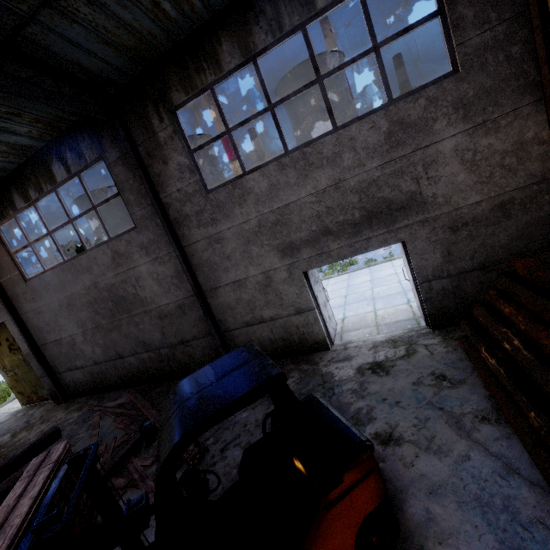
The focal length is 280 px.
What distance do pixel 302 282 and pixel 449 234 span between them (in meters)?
3.28

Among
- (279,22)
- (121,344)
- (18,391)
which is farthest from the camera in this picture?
(18,391)

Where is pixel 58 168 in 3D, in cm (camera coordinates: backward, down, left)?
(-785, -305, 617)

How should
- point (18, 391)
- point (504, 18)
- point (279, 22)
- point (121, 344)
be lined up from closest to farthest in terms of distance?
point (504, 18)
point (279, 22)
point (121, 344)
point (18, 391)

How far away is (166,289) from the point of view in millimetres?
8062

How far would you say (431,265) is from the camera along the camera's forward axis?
5875 mm

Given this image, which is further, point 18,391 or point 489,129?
point 18,391

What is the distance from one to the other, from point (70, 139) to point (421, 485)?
10.5 meters

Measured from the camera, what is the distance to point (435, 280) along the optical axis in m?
5.95

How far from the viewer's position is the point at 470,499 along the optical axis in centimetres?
306

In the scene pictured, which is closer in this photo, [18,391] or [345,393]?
[345,393]

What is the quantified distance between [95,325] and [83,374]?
2.51m

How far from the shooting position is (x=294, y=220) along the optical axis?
6414mm

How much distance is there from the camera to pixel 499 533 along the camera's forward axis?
2.71m

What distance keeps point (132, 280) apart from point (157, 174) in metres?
3.30

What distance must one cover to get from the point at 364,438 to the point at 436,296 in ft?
14.1

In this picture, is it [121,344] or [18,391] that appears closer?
[121,344]

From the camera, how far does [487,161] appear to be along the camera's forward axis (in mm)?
5090

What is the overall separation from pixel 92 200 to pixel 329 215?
6781 millimetres

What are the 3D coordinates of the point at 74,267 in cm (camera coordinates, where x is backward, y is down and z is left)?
(-884, -23, 645)

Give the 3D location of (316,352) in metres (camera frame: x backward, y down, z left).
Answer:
(-7.29, 2.06, -1.11)

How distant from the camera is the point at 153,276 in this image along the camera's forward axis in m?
8.05

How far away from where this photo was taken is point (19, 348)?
11.4 meters
